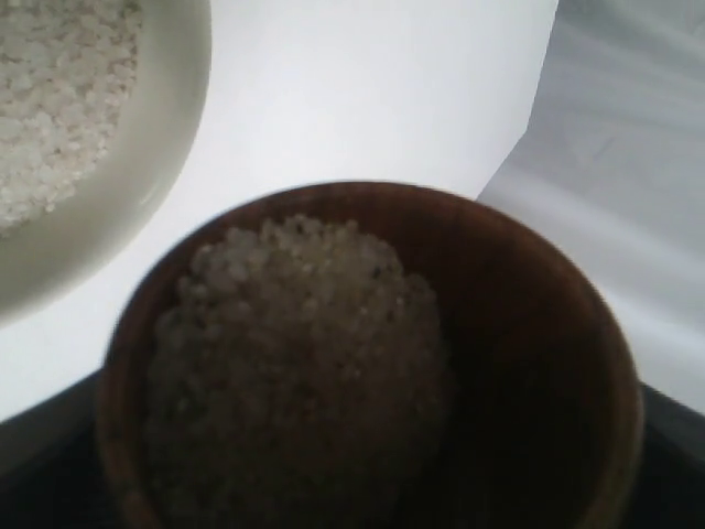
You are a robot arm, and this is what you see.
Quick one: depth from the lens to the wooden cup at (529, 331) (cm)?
About 9.4 centimetres from the camera.
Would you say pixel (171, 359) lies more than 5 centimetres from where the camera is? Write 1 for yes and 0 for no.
1
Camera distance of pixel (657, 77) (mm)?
That's 861 millimetres.
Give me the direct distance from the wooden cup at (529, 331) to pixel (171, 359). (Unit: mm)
60 millimetres or so.
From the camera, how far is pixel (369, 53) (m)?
Looks like 0.315 metres.
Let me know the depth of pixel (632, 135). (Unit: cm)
It's roughly 80.8 centimetres from the lens.
